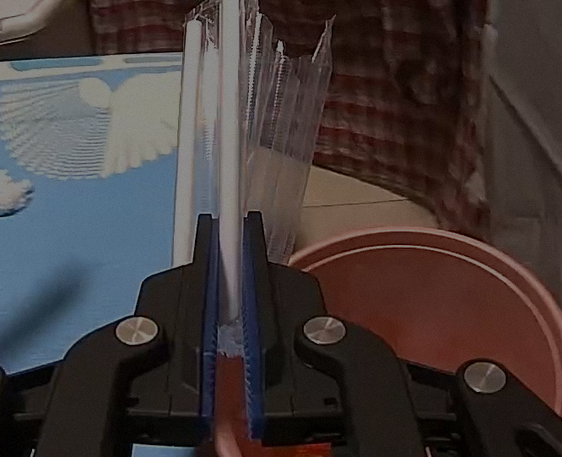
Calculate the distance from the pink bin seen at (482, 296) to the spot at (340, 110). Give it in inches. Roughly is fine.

~18 inches

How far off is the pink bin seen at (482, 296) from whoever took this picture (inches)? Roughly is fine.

~16 inches

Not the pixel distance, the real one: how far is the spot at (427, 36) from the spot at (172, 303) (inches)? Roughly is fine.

~21 inches

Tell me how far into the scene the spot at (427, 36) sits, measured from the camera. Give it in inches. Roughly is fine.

~21 inches

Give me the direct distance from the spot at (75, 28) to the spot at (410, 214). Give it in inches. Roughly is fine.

~25 inches

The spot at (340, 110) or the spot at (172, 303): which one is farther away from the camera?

The spot at (340, 110)

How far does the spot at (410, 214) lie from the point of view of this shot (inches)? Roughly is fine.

~31 inches

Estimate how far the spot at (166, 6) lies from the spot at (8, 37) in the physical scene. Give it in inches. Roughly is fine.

~12 inches

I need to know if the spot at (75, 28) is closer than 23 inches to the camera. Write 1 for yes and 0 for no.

0

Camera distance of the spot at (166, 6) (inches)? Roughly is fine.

~33 inches

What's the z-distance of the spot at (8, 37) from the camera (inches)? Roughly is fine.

~25 inches

